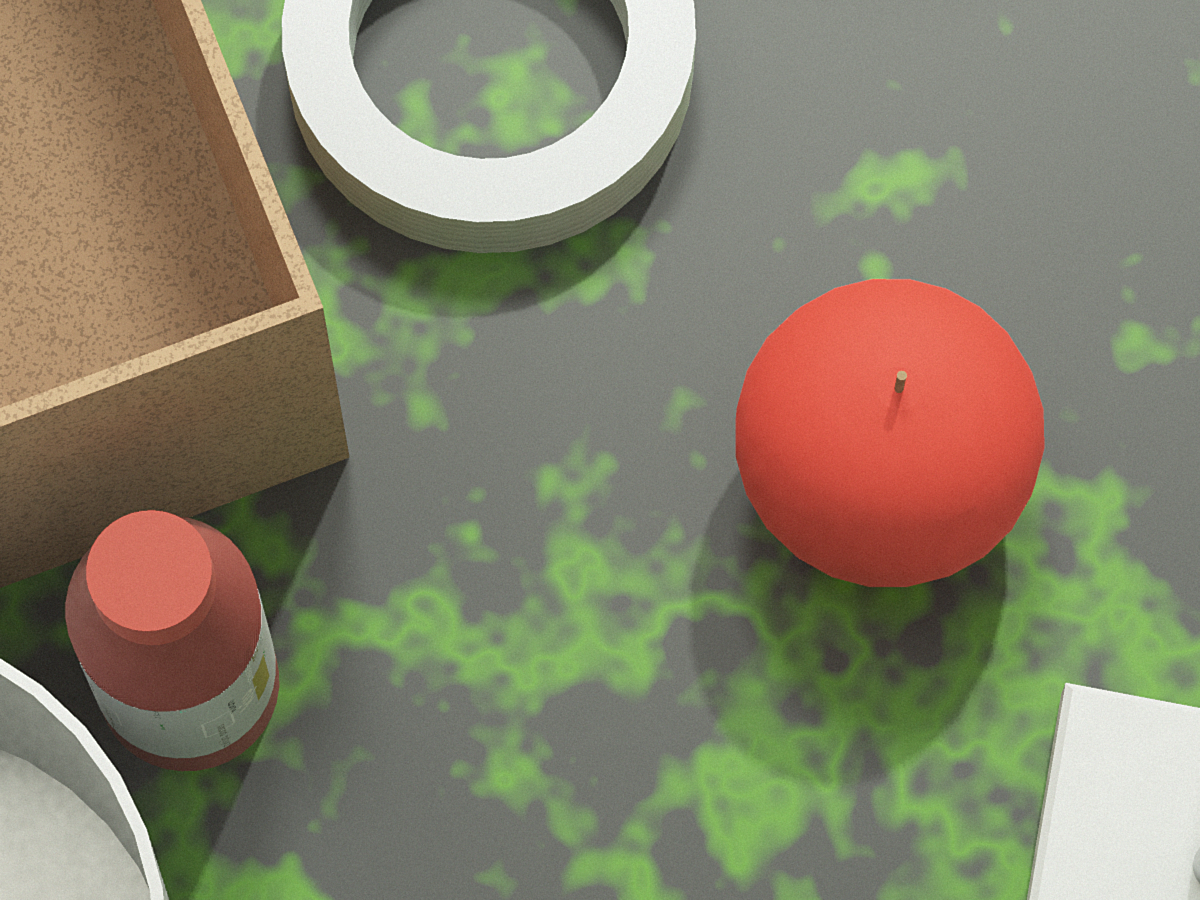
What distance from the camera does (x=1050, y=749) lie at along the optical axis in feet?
3.67

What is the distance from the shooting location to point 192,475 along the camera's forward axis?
3.625 ft

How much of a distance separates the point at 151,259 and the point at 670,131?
0.475 ft

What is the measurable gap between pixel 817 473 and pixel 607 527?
83 mm

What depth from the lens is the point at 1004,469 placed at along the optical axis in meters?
1.08

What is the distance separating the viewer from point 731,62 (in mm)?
1176

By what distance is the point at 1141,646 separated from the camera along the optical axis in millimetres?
1126

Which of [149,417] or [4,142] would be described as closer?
[149,417]

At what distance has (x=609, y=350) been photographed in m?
1.15

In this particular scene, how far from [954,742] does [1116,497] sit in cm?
8.1

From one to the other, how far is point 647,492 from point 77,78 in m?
0.20

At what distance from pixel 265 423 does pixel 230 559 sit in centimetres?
5.4

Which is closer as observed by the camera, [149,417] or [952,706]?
[149,417]

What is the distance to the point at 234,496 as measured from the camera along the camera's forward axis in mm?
1134

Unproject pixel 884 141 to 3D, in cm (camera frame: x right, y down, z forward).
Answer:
(7.8, -8.5, 116.9)

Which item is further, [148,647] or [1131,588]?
[1131,588]

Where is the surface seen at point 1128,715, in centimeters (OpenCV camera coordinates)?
(13.7, 6.9, 110.5)

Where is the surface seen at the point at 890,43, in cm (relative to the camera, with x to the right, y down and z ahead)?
(8.0, -11.2, 117.8)

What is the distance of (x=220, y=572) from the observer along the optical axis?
103.8 cm

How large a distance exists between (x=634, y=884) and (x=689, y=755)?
37 millimetres

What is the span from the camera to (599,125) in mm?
1144
